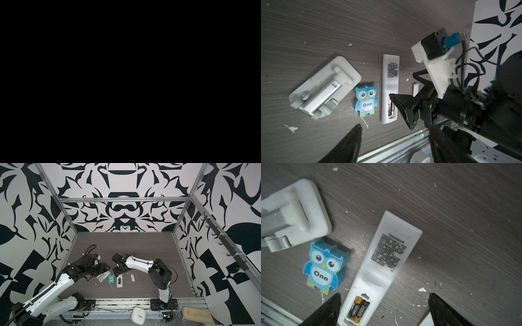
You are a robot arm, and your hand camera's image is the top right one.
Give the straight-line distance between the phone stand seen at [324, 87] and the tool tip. ~14.7 centimetres
